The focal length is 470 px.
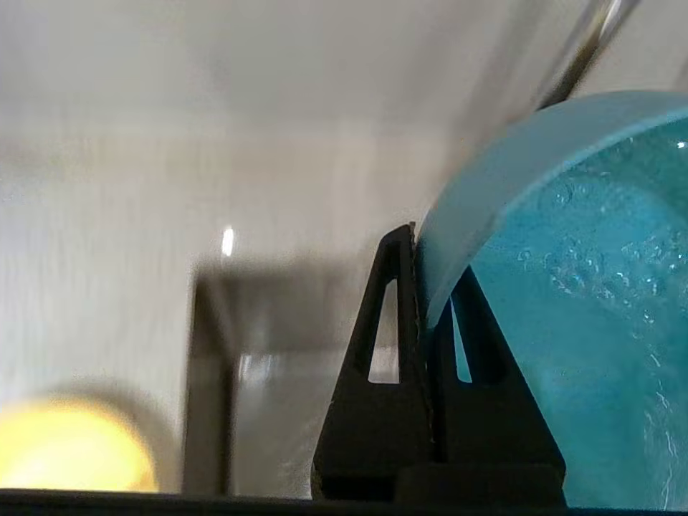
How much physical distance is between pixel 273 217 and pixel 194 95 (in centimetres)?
11.8

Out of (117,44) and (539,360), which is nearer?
(539,360)

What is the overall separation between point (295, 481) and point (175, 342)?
232mm

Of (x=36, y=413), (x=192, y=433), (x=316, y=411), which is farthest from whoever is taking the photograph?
(x=316, y=411)

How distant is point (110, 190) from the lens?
40.5 centimetres

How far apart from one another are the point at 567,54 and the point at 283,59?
0.212m

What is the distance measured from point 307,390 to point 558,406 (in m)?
0.415

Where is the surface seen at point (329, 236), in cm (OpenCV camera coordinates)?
(-1.3, -1.9, 42.2)

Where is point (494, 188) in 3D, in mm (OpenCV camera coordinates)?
(31, -14, 93)

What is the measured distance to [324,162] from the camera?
17.59 inches

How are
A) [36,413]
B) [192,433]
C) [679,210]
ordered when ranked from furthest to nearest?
1. [192,433]
2. [36,413]
3. [679,210]

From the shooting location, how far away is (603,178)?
0.451ft

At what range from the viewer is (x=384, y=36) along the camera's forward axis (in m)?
0.360

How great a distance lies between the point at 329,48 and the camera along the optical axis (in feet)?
1.191

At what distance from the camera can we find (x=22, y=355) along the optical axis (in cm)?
31.9

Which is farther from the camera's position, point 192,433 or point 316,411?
point 316,411

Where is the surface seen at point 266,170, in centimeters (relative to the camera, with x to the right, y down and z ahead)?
(-7.2, -8.3, 44.3)

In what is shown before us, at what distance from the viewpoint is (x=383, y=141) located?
17.48 inches

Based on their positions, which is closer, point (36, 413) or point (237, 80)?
point (36, 413)

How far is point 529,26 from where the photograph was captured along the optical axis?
1.170 ft

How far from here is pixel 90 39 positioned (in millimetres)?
340

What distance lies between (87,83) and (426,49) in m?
0.266

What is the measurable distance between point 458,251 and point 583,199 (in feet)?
0.244
